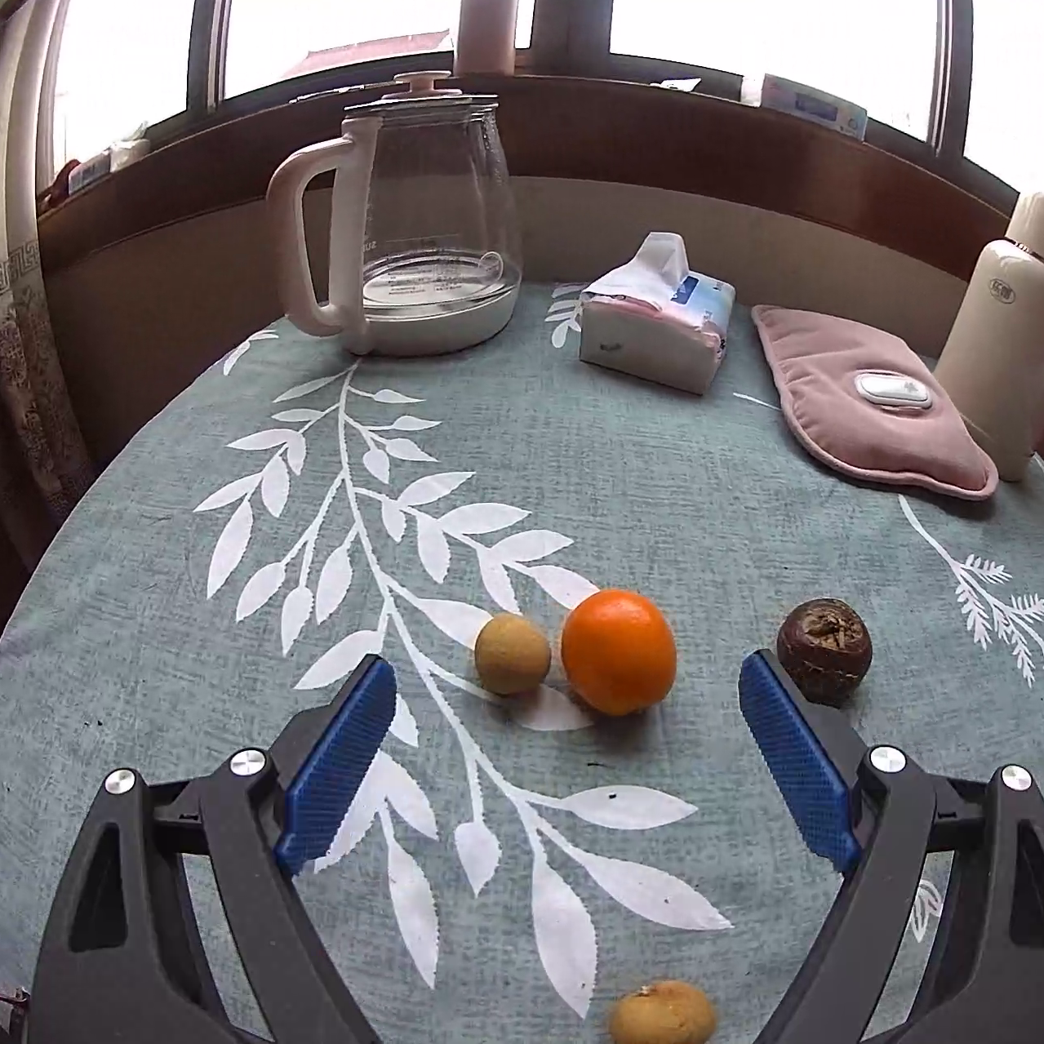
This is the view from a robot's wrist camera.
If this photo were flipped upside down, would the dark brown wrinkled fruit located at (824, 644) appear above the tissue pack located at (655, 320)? Yes
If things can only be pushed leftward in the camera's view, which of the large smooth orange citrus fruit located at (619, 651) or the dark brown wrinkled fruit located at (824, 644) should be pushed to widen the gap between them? The large smooth orange citrus fruit
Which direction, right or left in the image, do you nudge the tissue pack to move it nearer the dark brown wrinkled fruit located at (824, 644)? Right
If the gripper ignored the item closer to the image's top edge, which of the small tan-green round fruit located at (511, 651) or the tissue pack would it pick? The small tan-green round fruit
